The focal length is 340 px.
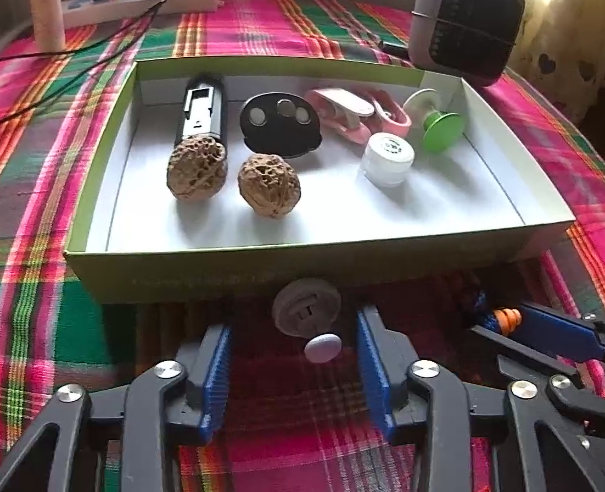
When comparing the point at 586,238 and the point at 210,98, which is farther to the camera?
the point at 586,238

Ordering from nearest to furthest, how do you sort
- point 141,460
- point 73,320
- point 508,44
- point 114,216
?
point 141,460, point 73,320, point 114,216, point 508,44

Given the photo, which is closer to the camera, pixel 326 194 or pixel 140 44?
pixel 326 194

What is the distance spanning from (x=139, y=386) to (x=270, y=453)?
5.4 centimetres

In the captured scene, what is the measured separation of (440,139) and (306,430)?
18.2 cm

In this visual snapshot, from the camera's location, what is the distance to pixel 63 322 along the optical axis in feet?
0.366

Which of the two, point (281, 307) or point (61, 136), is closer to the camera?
point (281, 307)

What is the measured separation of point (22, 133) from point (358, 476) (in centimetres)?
27.7

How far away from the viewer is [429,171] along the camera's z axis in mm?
197

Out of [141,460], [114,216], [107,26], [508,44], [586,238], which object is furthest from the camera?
[107,26]

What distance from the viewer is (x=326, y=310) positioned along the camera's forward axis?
0.120 meters

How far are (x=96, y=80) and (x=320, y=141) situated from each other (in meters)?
0.193

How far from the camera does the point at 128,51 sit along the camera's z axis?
0.246 meters

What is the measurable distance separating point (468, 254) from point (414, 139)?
0.356 ft

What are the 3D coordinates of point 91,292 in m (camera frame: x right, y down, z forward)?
(-0.080, 0.019, 0.110)

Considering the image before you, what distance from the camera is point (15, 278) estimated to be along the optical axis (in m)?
0.116

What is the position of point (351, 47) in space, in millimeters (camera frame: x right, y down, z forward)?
(51, -197, 294)

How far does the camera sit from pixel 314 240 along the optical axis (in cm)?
15.4

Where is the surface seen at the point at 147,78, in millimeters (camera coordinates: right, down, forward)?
(-99, -105, 180)

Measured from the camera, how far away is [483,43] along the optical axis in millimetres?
257

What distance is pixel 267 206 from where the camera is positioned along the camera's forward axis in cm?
14.1

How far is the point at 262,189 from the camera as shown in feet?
0.454

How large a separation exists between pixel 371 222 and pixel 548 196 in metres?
0.114
